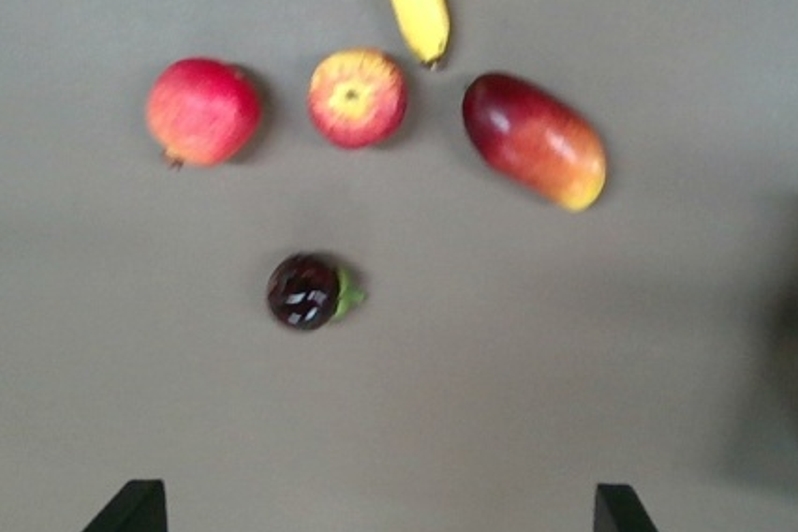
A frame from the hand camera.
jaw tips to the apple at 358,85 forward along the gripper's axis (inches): 14
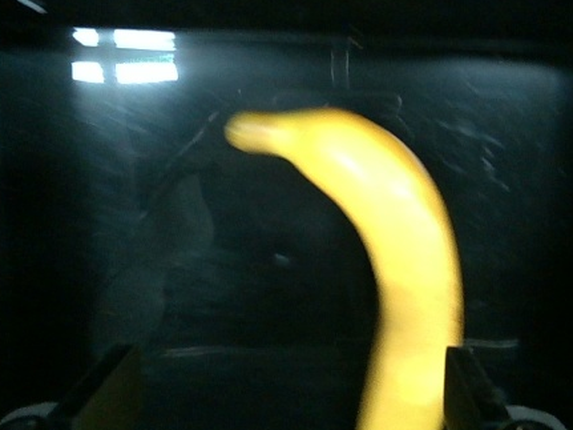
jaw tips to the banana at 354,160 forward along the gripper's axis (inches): 2
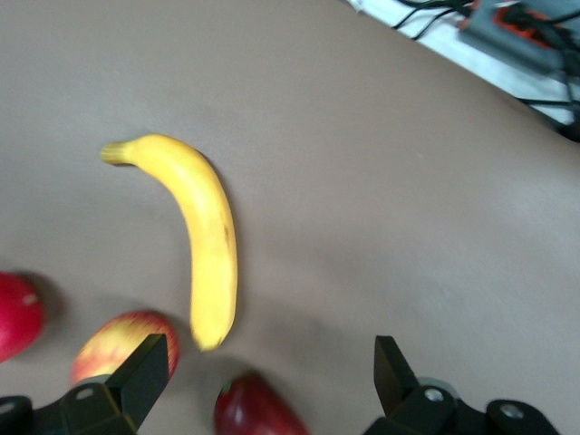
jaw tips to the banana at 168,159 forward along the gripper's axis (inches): 5
